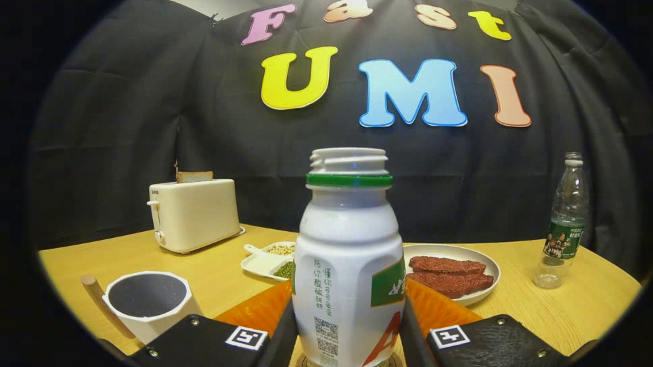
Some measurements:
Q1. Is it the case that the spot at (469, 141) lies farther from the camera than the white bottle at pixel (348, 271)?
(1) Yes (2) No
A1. (1) Yes

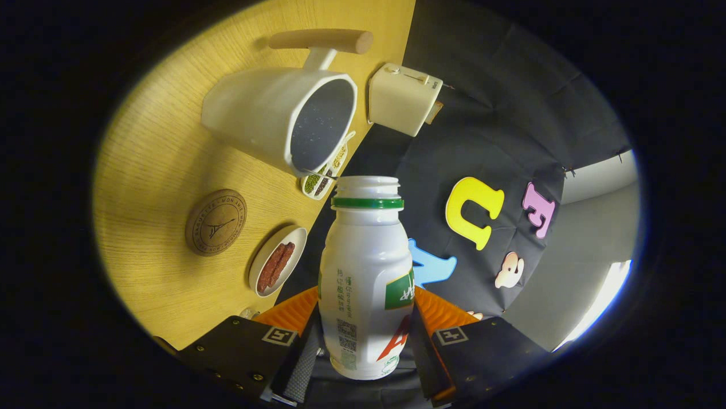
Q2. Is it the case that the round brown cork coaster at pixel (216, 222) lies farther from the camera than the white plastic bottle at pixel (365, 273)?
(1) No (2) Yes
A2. (2) Yes

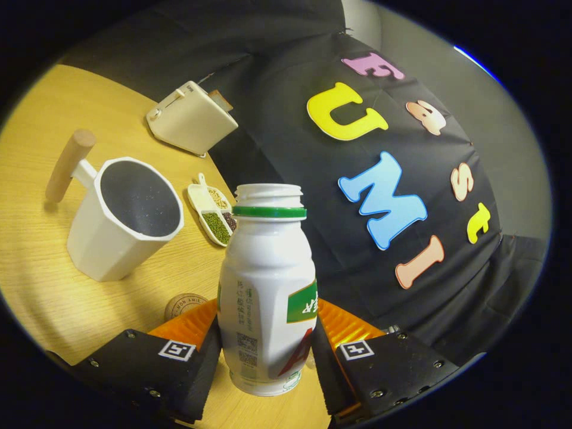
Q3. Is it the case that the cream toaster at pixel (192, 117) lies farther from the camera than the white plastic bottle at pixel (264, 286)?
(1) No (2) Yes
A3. (2) Yes

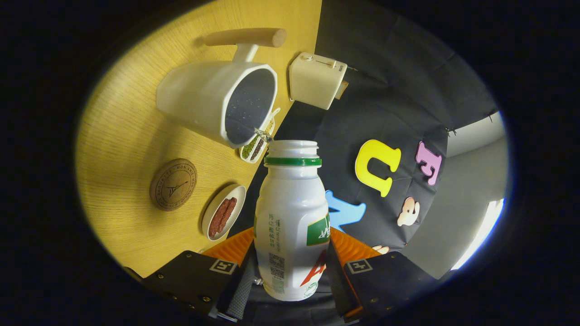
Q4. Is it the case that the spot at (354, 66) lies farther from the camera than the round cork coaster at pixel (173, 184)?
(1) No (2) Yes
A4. (2) Yes

